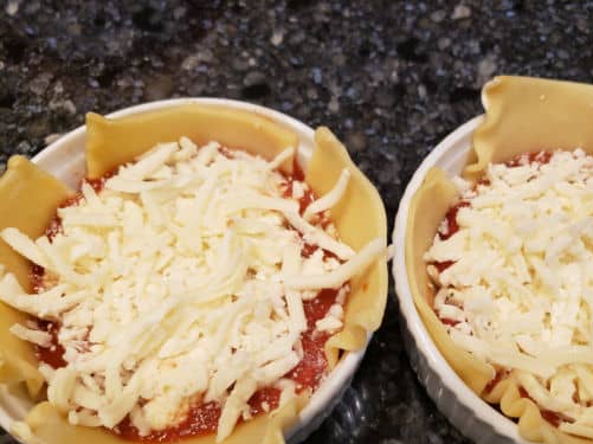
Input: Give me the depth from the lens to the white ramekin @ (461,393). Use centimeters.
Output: 29.0
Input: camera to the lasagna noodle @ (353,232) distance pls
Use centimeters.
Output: 30.8
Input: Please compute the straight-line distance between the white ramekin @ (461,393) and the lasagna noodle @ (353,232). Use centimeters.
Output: 5.8
